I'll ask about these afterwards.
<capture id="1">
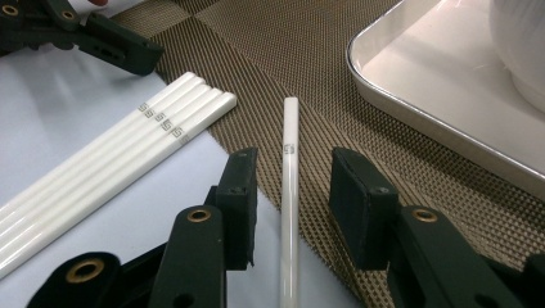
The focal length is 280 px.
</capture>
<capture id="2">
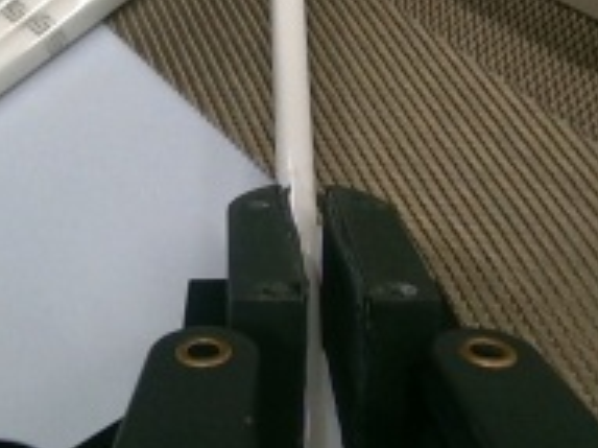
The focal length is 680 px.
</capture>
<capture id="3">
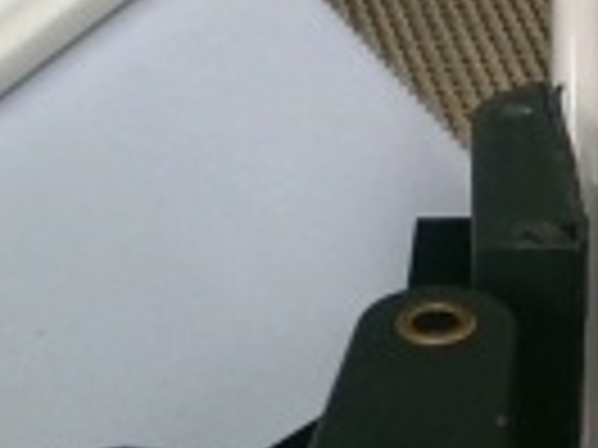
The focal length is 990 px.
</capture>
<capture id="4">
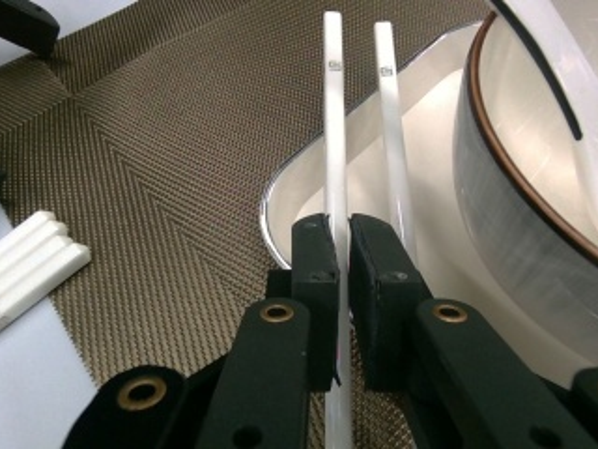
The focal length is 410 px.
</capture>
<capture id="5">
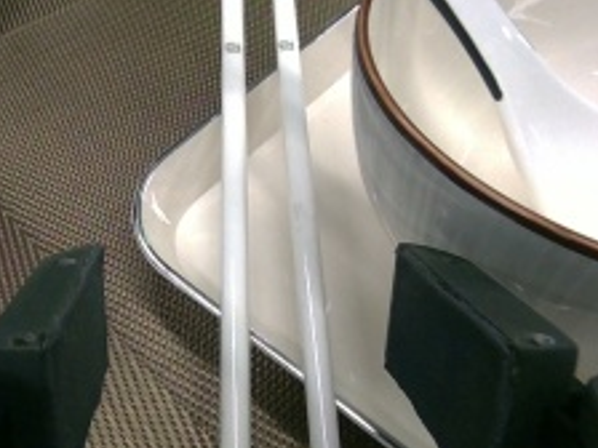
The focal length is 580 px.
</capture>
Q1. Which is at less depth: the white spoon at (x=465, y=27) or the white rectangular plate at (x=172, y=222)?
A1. white spoon

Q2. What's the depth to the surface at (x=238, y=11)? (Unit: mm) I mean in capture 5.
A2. 192

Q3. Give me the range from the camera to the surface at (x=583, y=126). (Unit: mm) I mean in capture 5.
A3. 146

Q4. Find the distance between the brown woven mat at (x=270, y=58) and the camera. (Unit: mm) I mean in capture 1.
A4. 171

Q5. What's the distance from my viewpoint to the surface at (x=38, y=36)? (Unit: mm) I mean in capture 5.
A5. 231

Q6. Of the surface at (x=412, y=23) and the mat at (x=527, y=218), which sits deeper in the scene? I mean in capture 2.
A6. surface at (x=412, y=23)

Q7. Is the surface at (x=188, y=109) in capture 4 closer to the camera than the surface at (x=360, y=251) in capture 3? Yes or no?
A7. no

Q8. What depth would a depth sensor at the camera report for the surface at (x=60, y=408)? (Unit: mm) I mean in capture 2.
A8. 112

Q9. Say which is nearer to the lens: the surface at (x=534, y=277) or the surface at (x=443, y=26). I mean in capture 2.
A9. surface at (x=534, y=277)

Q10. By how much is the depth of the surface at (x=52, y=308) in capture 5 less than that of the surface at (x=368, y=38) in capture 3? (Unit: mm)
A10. 71

